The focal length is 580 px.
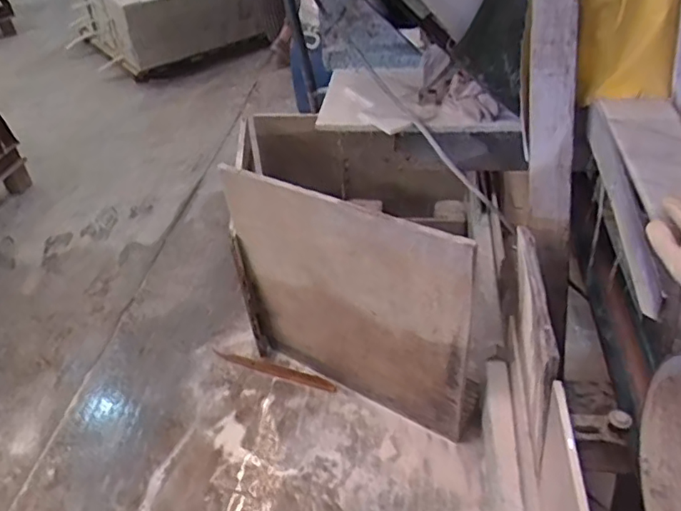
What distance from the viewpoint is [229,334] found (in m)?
1.576

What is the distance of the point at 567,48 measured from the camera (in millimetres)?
835

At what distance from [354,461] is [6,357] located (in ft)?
3.172

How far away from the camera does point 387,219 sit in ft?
3.099

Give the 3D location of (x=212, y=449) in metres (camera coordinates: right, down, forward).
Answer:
(-0.295, 0.445, 1.323)

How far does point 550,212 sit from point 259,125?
3.142ft

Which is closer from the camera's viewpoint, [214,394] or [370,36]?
[370,36]

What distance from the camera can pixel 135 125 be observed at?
7.516 feet

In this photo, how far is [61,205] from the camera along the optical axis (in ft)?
6.464

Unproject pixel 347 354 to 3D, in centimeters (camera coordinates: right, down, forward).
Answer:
(1.7, 22.7, 131.9)

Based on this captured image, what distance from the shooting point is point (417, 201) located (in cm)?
173.6

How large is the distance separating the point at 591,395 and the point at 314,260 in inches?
29.85

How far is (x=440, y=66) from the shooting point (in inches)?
41.02

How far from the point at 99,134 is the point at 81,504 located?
144.3cm

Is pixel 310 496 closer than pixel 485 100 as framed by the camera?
No

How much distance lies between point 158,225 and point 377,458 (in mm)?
1079

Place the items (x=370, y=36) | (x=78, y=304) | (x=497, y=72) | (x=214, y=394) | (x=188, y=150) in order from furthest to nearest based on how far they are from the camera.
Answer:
(x=188, y=150), (x=78, y=304), (x=214, y=394), (x=370, y=36), (x=497, y=72)

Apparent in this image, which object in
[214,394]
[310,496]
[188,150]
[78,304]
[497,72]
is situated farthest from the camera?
[188,150]

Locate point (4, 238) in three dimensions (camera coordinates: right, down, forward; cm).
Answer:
(-109.7, -5.5, 188.0)

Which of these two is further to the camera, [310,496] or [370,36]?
[310,496]

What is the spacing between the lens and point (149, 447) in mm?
1327

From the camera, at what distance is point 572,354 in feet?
4.717

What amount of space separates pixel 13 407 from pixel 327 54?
3.701ft
